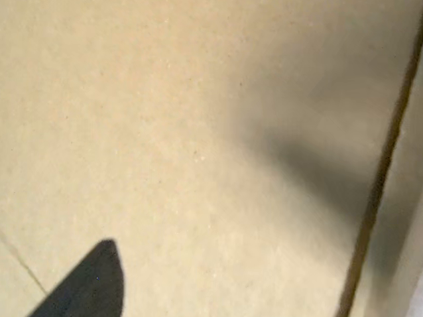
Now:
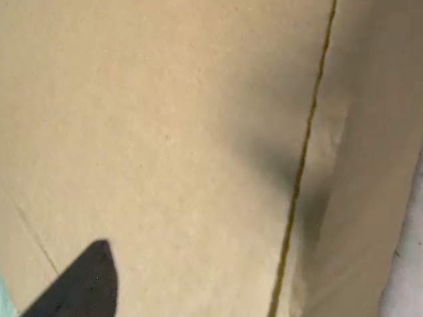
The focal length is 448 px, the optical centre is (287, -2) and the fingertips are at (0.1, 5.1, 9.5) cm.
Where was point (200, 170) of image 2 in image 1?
[240, 190]
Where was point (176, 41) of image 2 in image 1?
[208, 51]
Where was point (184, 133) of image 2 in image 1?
[218, 150]
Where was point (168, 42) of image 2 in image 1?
[198, 52]
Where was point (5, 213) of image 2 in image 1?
out of view
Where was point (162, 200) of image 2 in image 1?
[189, 220]
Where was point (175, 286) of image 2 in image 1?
[205, 310]
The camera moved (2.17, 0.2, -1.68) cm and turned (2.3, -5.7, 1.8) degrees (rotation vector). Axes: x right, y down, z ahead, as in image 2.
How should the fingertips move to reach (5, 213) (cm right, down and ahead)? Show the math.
Match in image 1: out of view, so can't triangulate
Estimated depth: about 23.4 cm
Right of the camera: about -14.8 cm
Down from the camera: about 10.5 cm
From the fingertips = (right, down, depth) - fingertips = (-14.8, 10.5, 23.4) - (0.1, 5.1, 9.5) = (-14.9, 5.4, 13.9) cm
Between the fingers? no
